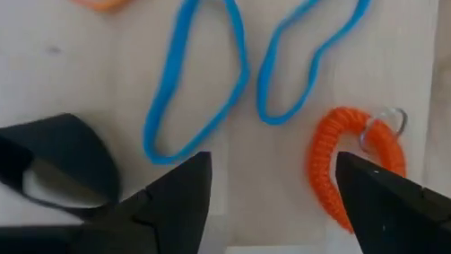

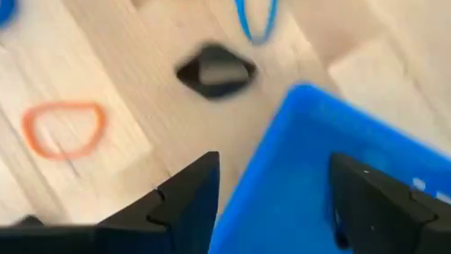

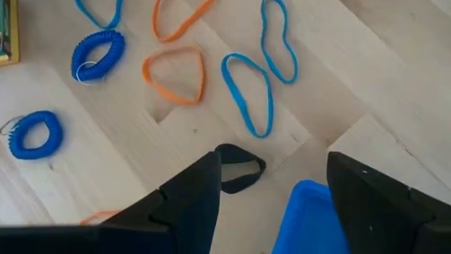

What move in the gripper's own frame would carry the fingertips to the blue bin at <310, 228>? 3.7 cm to the right, 11.0 cm down and 9.0 cm forward
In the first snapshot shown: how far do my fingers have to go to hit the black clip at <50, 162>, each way 8.3 cm to the left, 0.3 cm up and 0.4 cm back
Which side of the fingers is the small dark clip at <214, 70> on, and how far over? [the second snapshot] 3.7 cm to the left
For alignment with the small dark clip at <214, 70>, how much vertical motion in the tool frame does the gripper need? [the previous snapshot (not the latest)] 1.2 cm up
